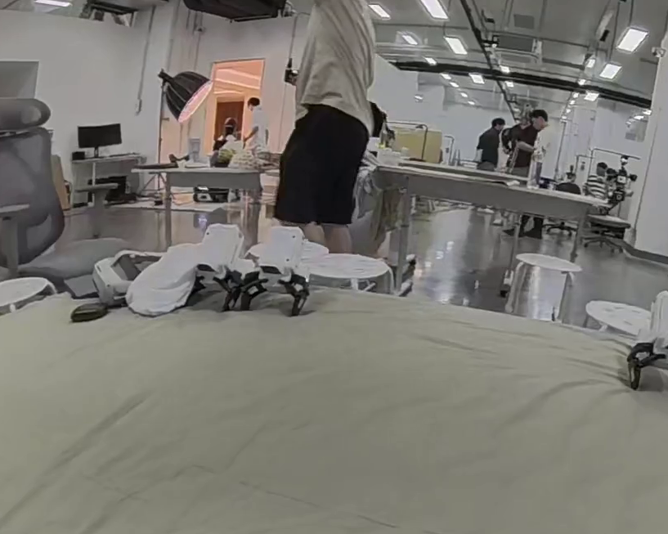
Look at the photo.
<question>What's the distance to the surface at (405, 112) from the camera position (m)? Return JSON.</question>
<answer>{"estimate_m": 7.27}</answer>
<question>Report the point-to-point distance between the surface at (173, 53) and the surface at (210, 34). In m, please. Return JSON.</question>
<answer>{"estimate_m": 0.70}</answer>
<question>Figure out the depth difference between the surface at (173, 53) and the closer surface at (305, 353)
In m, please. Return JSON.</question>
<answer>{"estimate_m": 6.53}</answer>
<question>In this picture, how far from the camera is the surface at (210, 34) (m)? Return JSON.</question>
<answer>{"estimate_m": 7.59}</answer>
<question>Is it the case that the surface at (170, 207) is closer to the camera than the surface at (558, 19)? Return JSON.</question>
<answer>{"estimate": true}</answer>
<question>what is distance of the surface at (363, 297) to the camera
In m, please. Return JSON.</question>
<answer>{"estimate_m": 1.17}</answer>
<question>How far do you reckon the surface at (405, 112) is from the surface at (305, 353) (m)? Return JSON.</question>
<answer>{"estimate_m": 7.03}</answer>
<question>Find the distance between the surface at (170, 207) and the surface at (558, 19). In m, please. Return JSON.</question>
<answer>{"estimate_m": 6.70}</answer>
